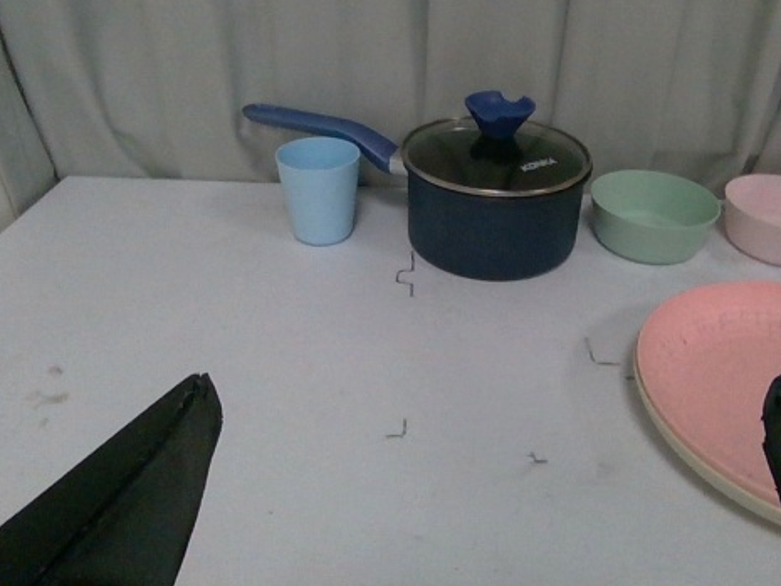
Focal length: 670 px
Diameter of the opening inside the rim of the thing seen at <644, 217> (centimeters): 11.3
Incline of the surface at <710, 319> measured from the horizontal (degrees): 36
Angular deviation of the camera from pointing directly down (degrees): 54
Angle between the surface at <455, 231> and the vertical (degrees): 5
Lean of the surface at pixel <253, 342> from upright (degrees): 90
